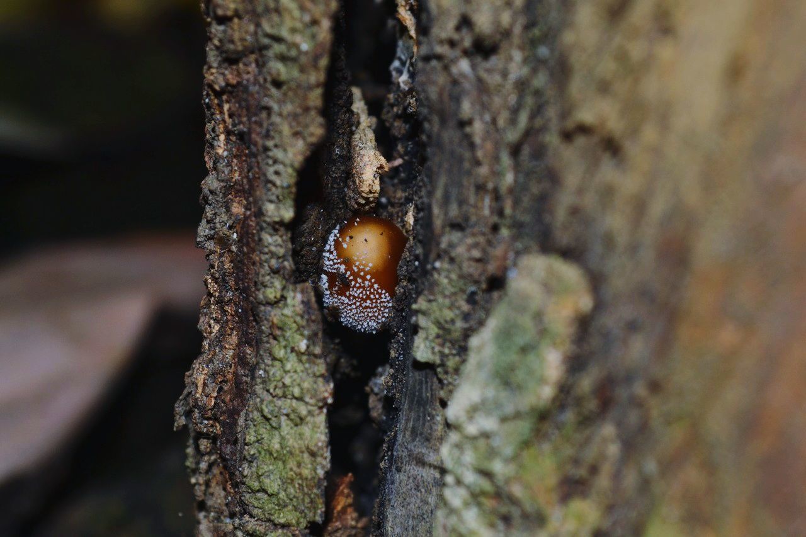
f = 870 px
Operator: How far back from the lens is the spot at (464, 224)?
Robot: The distance from the camera to the spot at (464, 224) is 6.1 cm.
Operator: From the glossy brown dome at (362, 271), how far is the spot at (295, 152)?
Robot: The vector from the glossy brown dome at (362, 271) to the spot at (295, 152) has a length of 1.5 cm.
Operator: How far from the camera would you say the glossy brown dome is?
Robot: As far as I can tell, the glossy brown dome is 7.6 cm from the camera.
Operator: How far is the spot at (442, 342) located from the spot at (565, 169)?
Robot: The straight-line distance between the spot at (442, 342) and the spot at (565, 169) is 1.6 cm.
